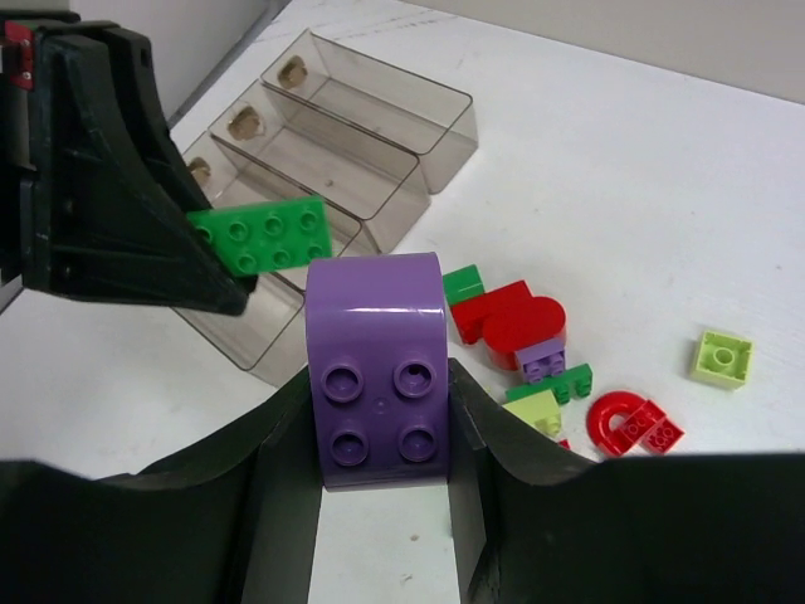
Input: If this image were rotated 180 degrees, on which side of the purple brick at (375,324) would the lime square brick at (722,361) be, right or left?
Output: left
Input: Which side of the lime square brick at (722,361) is the midpoint between the green brick at (272,235) and the lime square brick at (722,361), left or right?
Output: left
Input: If the camera pans left, does the green brick at (272,235) leave the frame earlier or later than whatever is at the centre right now?
Output: later
